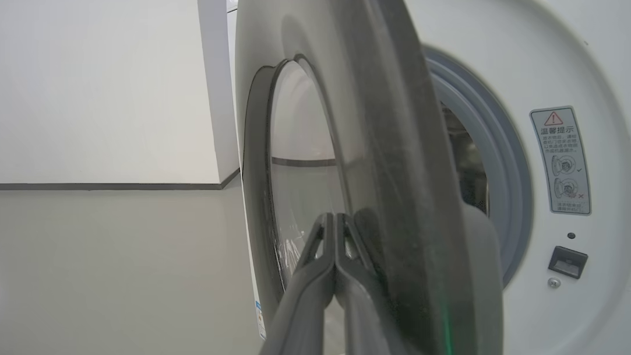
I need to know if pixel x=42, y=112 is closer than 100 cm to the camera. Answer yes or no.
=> no
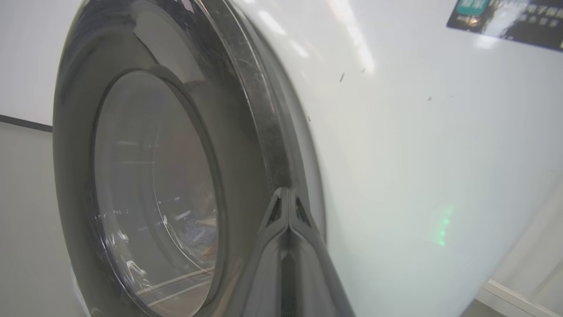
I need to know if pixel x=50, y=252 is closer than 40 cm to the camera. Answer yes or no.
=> no
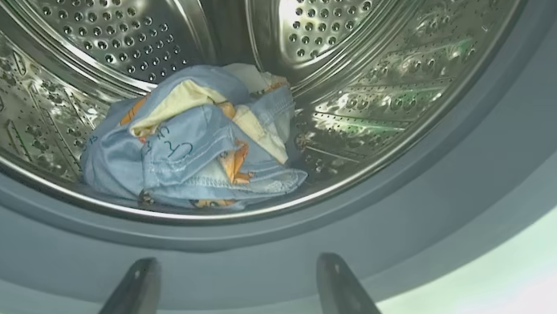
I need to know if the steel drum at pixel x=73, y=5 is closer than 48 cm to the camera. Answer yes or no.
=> yes
